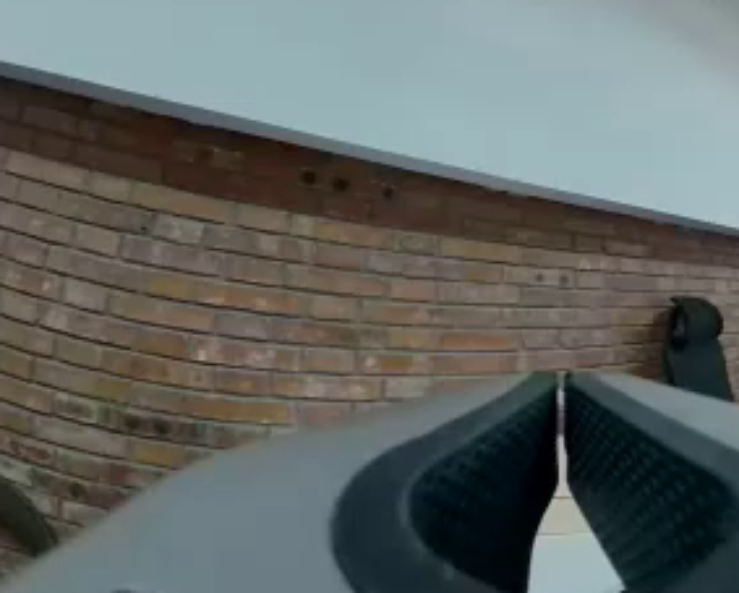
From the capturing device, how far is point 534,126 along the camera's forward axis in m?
0.90

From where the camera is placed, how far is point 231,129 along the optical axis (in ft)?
3.07

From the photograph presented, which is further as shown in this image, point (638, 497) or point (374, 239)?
point (374, 239)

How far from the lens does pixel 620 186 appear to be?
941 millimetres

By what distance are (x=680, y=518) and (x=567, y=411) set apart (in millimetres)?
45

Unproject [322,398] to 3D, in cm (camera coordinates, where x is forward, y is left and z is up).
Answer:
(95.3, 10.8, -22.3)

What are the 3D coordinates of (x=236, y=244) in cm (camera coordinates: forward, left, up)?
(93.6, 29.6, 10.4)

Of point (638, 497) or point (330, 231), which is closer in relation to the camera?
point (638, 497)

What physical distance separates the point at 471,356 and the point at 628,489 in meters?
0.95

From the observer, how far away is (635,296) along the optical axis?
3.570 feet

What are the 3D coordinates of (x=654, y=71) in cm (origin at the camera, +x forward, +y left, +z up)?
(98.6, -97.4, 79.1)

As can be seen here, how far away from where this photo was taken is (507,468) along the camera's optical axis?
0.09 m

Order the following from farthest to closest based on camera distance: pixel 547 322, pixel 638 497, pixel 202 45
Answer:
pixel 547 322 > pixel 202 45 > pixel 638 497

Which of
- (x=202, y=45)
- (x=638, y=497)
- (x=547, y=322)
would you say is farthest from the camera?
(x=547, y=322)

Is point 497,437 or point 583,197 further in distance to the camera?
point 583,197

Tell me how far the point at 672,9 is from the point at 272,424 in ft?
6.79

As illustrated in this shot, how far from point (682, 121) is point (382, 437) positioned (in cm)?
155.5

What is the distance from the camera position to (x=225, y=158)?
3.064 ft

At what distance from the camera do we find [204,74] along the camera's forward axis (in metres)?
0.79

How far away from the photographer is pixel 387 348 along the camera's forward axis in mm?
978

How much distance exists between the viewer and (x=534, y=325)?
40.68 inches

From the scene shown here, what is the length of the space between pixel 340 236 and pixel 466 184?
356 mm

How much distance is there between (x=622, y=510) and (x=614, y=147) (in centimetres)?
117.9
